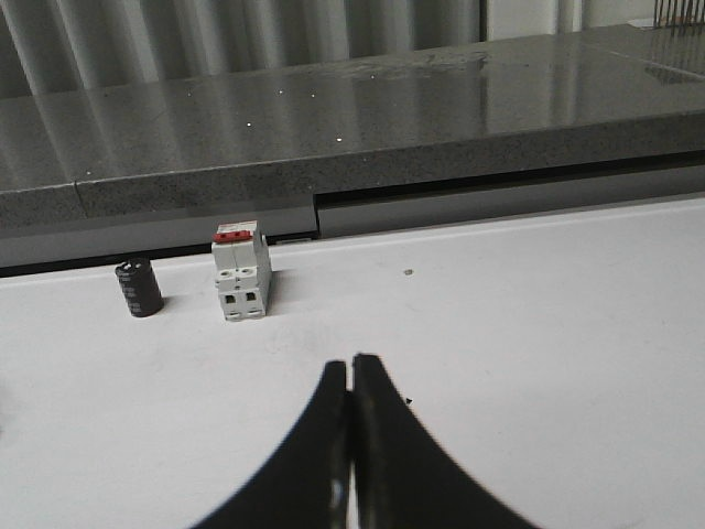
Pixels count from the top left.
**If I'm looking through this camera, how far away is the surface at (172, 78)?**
Roughly 110.5 centimeters from the viewpoint.

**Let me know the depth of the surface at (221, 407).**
37.6 centimeters, roughly.

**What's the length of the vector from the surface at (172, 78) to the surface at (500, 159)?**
80.2 centimeters

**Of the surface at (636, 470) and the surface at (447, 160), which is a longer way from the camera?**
The farther one is the surface at (447, 160).

